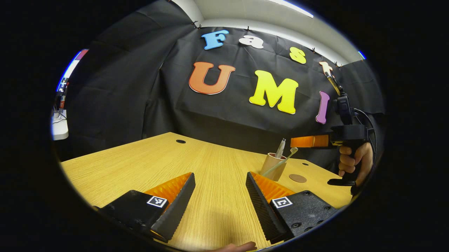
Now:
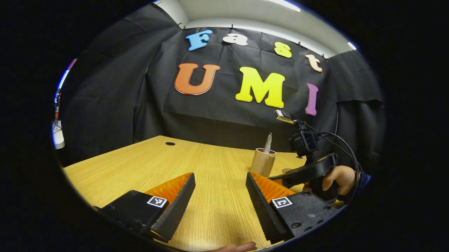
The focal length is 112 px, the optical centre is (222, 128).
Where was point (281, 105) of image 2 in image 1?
[293, 112]
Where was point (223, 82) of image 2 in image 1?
[238, 84]
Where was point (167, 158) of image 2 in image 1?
[178, 157]
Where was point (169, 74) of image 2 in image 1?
[184, 71]
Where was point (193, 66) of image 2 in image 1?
[209, 66]
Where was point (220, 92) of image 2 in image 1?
[234, 93]
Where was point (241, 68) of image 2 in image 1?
[256, 71]
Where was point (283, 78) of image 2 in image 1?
[297, 84]
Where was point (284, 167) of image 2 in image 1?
[291, 173]
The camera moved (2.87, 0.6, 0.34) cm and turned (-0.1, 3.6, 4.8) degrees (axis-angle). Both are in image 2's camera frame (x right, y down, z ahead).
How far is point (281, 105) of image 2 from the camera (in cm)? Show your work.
In image 1: (293, 112)
Lens distortion: too large to triangulate
Estimated depth ~ 70.7 cm
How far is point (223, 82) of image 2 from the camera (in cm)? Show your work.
In image 1: (238, 84)
Lens distortion: too large to triangulate
Estimated depth ~ 70.5 cm
